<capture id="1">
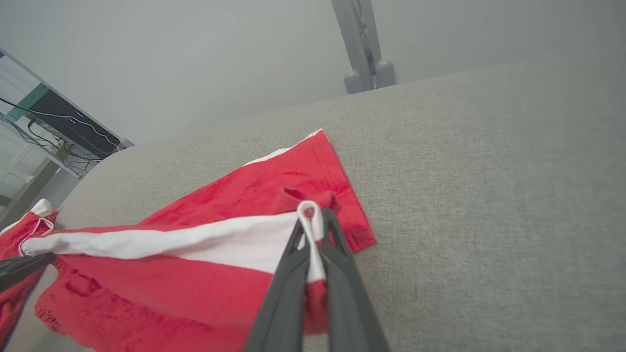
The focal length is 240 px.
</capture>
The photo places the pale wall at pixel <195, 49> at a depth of 57.0 centimeters.
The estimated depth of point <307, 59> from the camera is 54.0 centimeters.
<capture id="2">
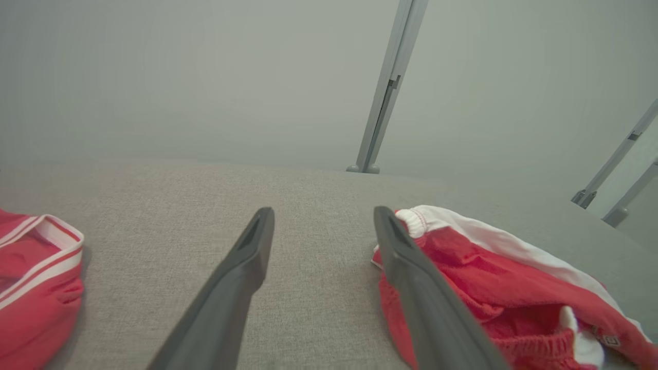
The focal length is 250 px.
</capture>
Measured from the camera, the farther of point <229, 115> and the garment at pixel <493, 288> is point <229, 115>.
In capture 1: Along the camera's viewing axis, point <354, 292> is 6.5 centimeters out.
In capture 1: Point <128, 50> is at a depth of 60.0 centimeters.
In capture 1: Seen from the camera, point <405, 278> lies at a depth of 15.2 centimeters.
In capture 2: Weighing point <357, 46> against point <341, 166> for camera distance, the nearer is point <357, 46>.
